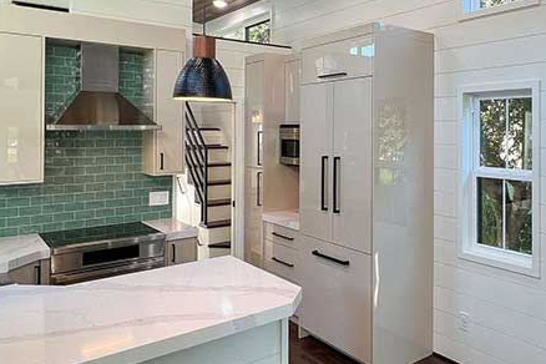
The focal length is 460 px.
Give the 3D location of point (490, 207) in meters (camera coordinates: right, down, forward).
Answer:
(1.59, 0.18, 3.34)

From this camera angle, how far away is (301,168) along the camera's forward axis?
3802 mm

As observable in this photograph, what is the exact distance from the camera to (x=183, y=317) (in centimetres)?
177

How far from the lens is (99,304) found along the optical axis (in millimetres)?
1913

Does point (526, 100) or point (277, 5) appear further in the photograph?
point (277, 5)

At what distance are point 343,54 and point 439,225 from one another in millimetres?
1504

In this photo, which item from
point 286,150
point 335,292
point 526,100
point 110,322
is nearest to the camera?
point 110,322

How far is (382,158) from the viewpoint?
127 inches

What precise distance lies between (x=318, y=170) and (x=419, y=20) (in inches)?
57.3

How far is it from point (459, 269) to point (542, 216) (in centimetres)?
75

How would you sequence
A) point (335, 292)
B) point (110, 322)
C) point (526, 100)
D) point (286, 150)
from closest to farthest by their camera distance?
point (110, 322) → point (526, 100) → point (335, 292) → point (286, 150)

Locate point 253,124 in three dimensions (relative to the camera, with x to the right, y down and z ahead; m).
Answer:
(-0.19, -0.58, 4.46)

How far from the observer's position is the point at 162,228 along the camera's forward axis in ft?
12.0

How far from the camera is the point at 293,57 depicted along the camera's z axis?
161 inches

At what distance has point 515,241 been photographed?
321cm

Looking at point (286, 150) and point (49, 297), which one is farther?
point (286, 150)

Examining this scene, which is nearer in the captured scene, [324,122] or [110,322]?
[110,322]

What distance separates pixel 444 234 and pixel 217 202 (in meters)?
2.57

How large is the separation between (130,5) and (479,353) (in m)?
3.77

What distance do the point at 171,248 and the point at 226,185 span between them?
174 centimetres

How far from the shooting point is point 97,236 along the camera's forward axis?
3459mm

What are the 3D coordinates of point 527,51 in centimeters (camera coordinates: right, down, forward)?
(167, -86, 288)

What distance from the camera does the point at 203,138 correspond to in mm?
5307
